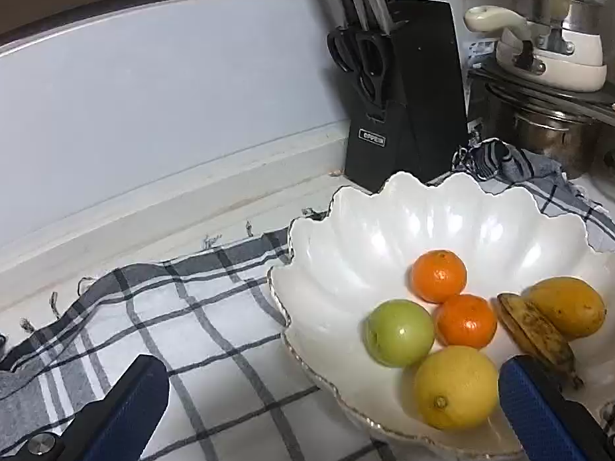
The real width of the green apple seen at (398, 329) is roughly 49 mm.
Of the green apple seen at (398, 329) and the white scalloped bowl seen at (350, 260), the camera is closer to the green apple.
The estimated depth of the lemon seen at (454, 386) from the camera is 213 mm.
